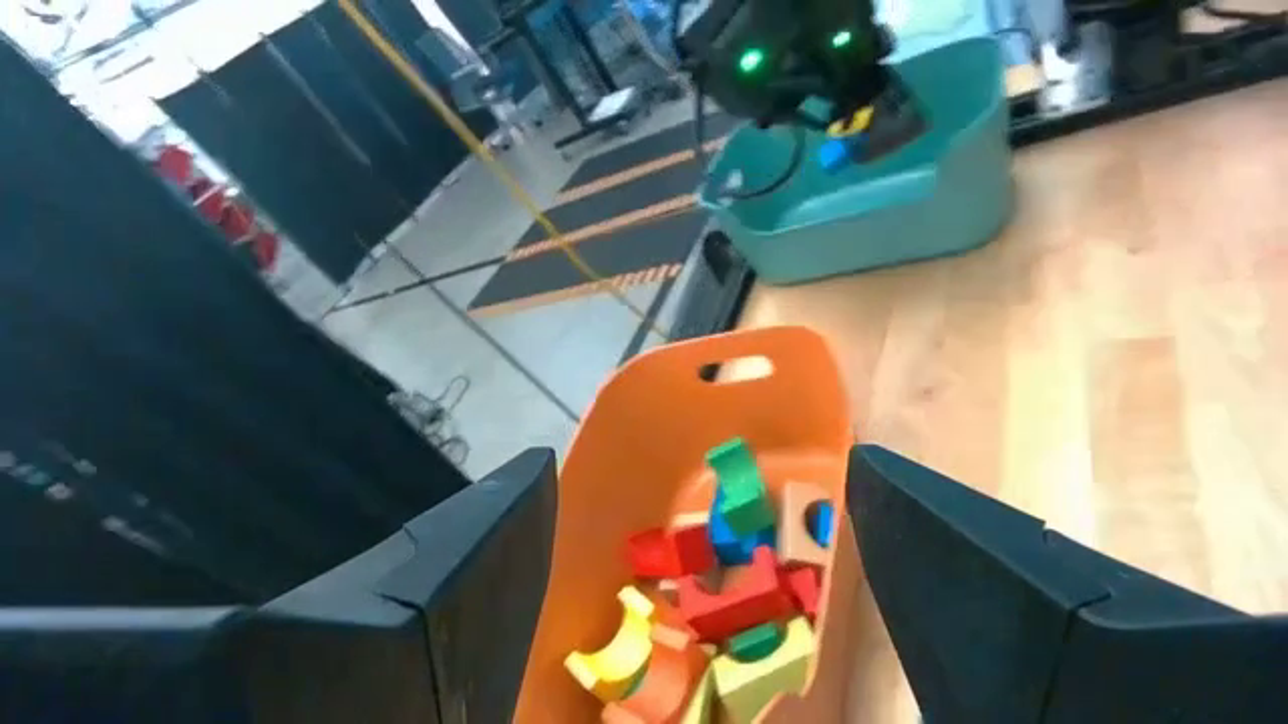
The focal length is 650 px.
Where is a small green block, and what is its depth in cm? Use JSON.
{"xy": [753, 644], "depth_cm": 37.5}
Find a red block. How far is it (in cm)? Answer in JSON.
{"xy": [753, 602], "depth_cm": 36.9}
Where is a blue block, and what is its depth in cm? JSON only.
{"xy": [731, 546], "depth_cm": 43.7}
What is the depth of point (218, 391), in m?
1.22
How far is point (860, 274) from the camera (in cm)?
62.2
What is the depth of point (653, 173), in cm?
360.8
